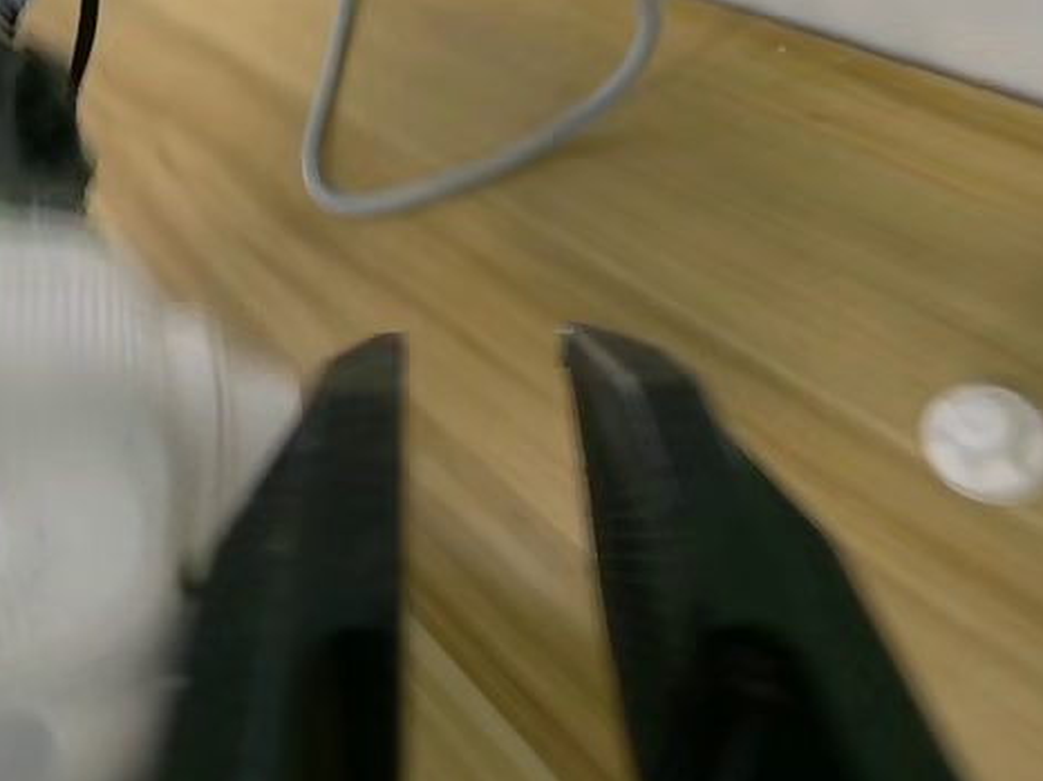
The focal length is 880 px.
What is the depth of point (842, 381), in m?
0.25
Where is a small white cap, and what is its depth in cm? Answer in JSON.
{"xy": [985, 439], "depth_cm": 22.5}
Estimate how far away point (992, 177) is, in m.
0.24
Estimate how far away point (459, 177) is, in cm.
35.8
